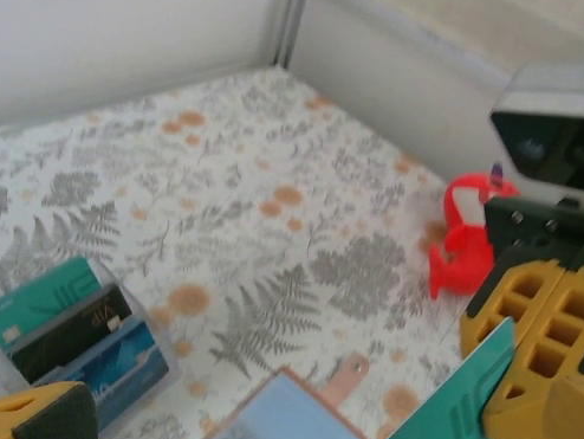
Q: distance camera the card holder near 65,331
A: Around 36cm.
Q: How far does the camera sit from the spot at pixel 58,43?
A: About 64cm from the camera.
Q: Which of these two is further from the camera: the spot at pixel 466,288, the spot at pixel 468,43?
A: The spot at pixel 468,43 is further.
